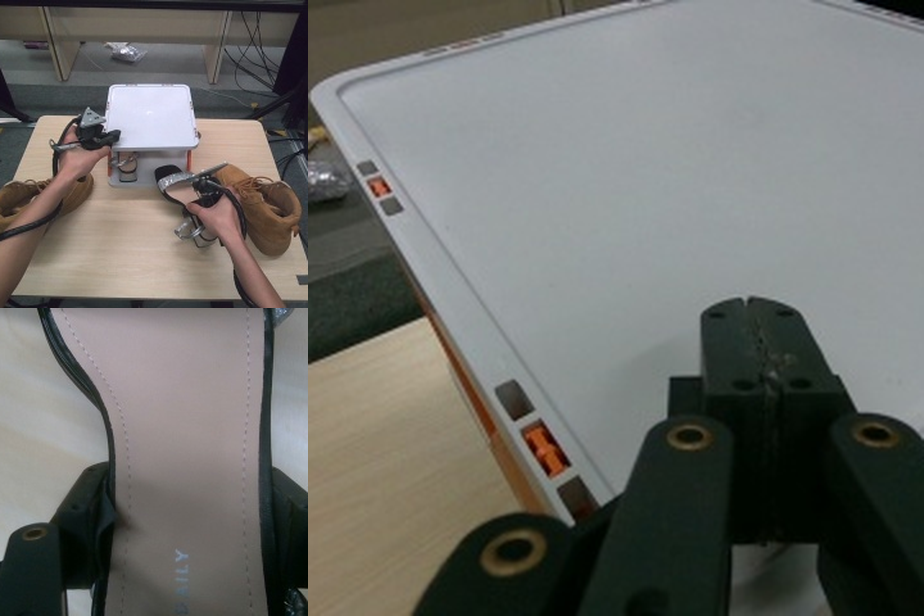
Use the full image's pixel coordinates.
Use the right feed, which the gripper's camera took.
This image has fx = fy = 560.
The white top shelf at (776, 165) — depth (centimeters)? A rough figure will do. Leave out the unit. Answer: 17
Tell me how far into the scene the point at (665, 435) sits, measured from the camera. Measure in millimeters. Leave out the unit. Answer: 70
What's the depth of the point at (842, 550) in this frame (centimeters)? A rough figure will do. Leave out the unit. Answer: 7
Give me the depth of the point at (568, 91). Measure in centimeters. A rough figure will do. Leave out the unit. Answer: 22
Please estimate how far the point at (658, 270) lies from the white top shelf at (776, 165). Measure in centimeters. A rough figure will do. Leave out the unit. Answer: 7
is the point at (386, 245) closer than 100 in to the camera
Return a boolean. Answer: True
